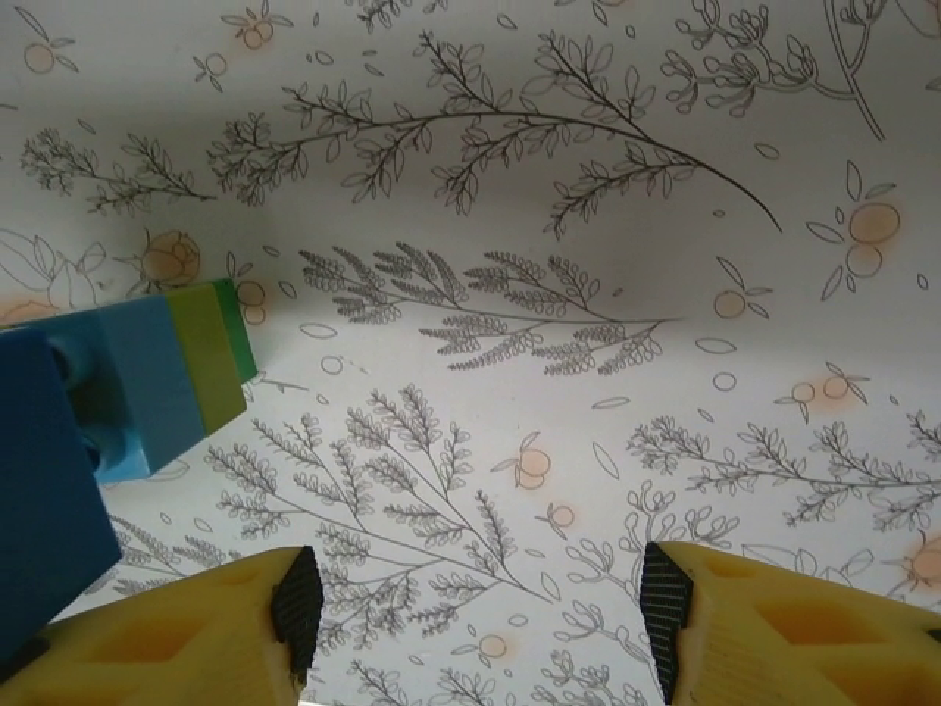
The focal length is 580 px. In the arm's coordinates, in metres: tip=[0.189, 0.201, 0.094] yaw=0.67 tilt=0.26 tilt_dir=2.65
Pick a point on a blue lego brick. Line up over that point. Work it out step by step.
Blue lego brick: pixel (56, 536)
Where the gripper would land: (506, 414)
Error right in the image: about -0.050 m
Error up in the image: about 0.019 m (measured in the arm's xy plane; from this camera angle, the point appears below the landing spot)
Image right, in the arm's axes = (cos(yaw), sin(yaw)) = (cos(0.67), sin(0.67)) = (0.784, 0.621)
Image up, in the arm's axes = (-sin(yaw), cos(yaw)) = (-0.621, 0.784)
Move = error right * image right + error up * image up = -0.050 * (0.784, 0.621) + 0.019 * (-0.621, 0.784) = (-0.051, -0.016) m
Goal = tip + move = (0.189, 0.201) + (-0.051, -0.016) = (0.138, 0.185) m
Length of the move = sqrt((-0.051)^2 + (-0.016)^2) = 0.053 m
Lined up before moving (within 0.02 m)? 0.053 >= 0.02, so no
